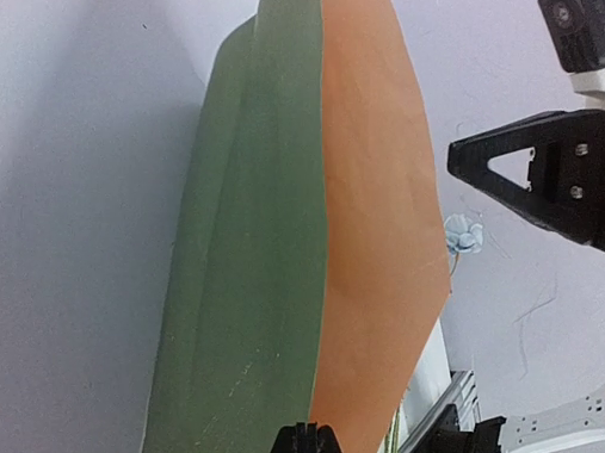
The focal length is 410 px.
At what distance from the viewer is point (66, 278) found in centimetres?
27.0

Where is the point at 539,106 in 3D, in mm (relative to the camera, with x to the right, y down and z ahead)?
(388, -198, 569)

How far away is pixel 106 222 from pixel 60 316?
0.281 feet

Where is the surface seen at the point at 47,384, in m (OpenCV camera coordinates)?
(-0.185, 0.113, 0.239)

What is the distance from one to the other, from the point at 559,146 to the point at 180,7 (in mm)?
410

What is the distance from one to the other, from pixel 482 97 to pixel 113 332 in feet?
2.125

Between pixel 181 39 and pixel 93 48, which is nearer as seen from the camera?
pixel 93 48

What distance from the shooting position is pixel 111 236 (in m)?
0.305

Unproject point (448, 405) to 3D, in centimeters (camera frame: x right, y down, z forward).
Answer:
(25.9, 32.0, 64.6)

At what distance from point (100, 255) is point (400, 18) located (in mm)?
677

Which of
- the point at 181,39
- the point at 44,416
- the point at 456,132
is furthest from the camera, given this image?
the point at 456,132

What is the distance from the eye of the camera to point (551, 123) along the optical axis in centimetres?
16.3

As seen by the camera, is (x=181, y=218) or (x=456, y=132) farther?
(x=456, y=132)

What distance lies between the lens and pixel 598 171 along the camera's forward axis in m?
0.159

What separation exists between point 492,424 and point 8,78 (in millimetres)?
717

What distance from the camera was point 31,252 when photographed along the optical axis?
0.253m

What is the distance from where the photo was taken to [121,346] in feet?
0.956

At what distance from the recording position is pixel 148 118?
1.155ft

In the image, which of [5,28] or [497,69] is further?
[497,69]

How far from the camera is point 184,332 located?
309 mm

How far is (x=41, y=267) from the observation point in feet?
0.842

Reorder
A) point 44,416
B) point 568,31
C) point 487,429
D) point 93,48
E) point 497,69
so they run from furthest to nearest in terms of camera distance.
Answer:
point 497,69
point 487,429
point 93,48
point 44,416
point 568,31

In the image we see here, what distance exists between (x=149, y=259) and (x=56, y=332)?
102 mm
